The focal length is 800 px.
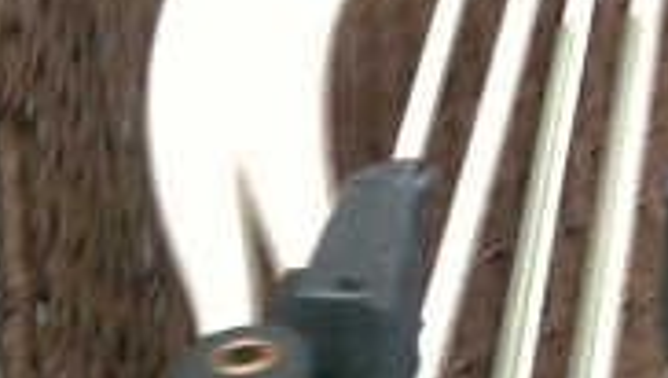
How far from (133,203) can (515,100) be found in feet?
0.411

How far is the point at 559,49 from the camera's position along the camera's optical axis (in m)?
0.267

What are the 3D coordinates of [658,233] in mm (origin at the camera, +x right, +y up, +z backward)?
(99, -14, -231)

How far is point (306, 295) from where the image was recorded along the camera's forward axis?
0.075 meters

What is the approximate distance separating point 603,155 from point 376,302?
7.58 inches

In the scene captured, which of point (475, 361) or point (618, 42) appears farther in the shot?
point (618, 42)

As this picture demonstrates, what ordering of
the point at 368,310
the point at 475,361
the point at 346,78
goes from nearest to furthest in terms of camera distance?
the point at 368,310 → the point at 475,361 → the point at 346,78

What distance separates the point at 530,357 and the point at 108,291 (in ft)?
0.379

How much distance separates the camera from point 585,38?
26.8 centimetres

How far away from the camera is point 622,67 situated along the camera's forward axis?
26.0cm

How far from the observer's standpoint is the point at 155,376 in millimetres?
230

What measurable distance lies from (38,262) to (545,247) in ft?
0.450

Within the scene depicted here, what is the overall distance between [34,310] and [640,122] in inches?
7.19

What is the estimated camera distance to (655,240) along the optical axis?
9.05 inches

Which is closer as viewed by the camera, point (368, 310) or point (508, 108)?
point (368, 310)

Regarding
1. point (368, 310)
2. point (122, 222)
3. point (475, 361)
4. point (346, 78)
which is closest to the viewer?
point (368, 310)

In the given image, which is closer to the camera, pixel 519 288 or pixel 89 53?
pixel 519 288

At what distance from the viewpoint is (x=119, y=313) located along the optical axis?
0.729 ft

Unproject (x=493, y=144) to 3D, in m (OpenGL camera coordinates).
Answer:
(0.052, 0.014, -0.254)

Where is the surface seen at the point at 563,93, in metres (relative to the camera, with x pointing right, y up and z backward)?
(0.077, 0.032, -0.259)

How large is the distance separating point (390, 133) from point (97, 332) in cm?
10.7

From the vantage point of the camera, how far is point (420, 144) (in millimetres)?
257

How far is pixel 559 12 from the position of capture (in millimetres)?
274
